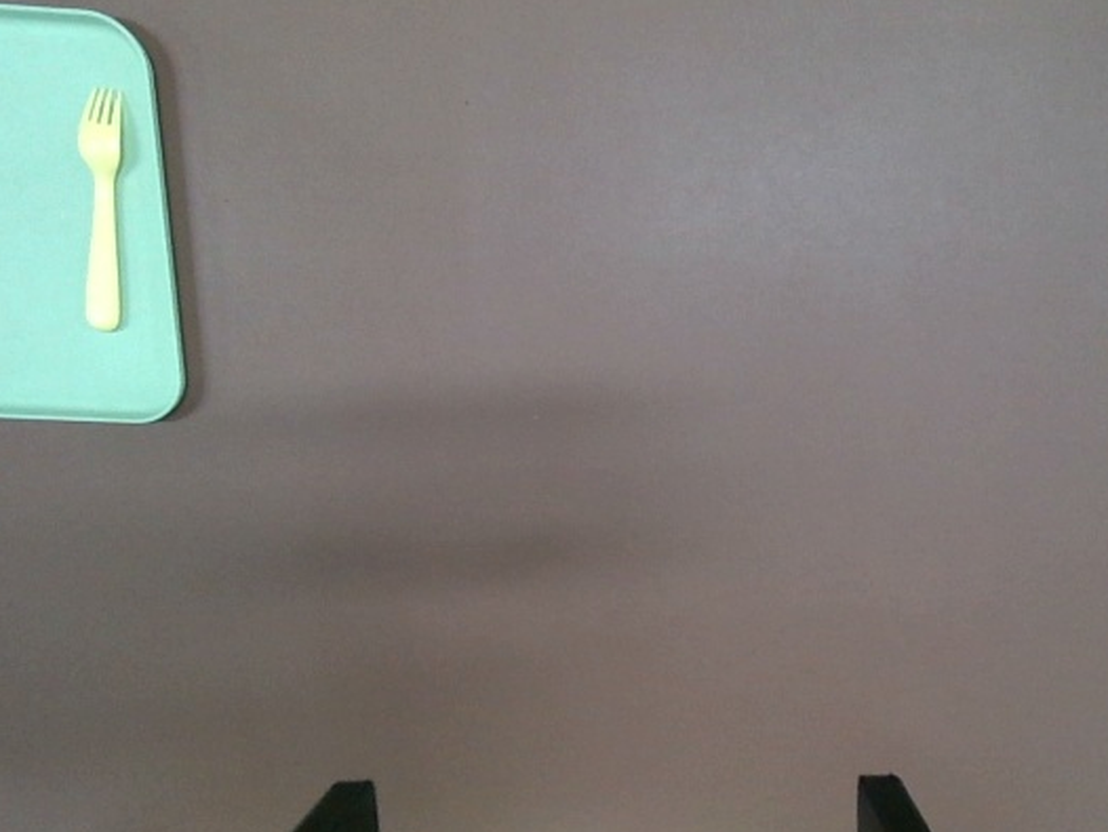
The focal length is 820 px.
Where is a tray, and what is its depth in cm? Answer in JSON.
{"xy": [57, 367], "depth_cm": 57.9}
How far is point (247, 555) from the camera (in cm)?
62.0
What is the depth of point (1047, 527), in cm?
62.6
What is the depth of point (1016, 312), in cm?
58.3
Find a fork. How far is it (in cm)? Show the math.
Position in the image: (100, 129)
Opposite edges: (96, 329), (101, 89)
Span in pixels = √((101 − 96)² + (329 − 89)²) = 240 px
Physical span ≈ 15.8 cm
Distance from the camera = focal length × physical span ÷ span in pixels = 820 × 15.8 ÷ 240 = 54.0 cm
